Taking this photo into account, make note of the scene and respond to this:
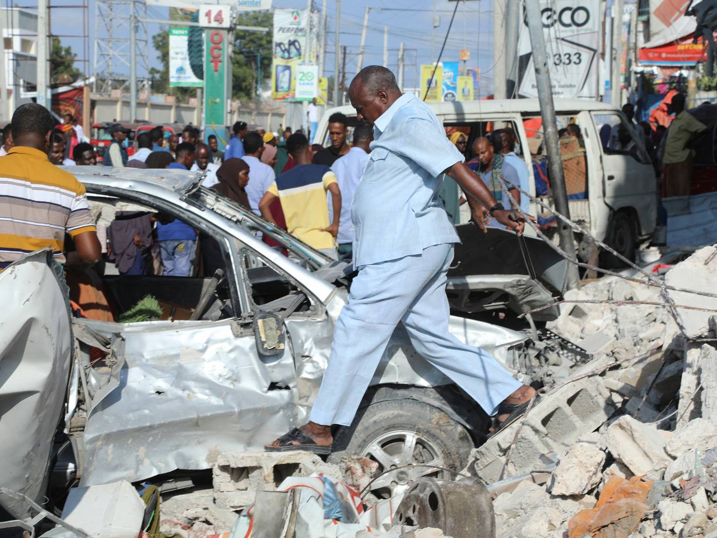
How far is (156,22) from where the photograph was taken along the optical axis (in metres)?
36.5

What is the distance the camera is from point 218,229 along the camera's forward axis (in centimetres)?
406

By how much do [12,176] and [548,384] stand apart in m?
2.87

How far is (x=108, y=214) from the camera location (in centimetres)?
544

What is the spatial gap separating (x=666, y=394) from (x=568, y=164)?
5511mm

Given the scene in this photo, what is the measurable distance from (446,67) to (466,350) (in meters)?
29.9

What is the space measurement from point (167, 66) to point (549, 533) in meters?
76.0

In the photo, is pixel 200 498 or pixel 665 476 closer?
pixel 665 476

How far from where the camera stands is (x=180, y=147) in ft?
28.1

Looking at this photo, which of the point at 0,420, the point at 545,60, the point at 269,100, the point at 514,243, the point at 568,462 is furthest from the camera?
the point at 269,100

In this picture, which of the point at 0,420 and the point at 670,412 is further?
the point at 670,412

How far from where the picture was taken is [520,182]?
7.40 m

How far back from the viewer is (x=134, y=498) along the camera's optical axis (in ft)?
11.4

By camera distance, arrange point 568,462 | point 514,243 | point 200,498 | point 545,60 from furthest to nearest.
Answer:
point 545,60
point 514,243
point 200,498
point 568,462

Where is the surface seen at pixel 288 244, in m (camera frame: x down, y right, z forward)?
(-0.14, -0.39, 4.72)

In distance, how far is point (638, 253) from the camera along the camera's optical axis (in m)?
9.76

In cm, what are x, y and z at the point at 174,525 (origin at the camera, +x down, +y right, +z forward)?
(116, -84, 382)

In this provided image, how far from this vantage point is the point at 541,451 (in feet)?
13.3

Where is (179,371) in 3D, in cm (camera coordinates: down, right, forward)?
(47, -83, 389)

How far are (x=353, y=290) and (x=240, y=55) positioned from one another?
221ft

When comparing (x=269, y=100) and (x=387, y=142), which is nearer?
(x=387, y=142)

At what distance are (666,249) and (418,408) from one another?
20.3ft

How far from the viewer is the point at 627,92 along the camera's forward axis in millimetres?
35280
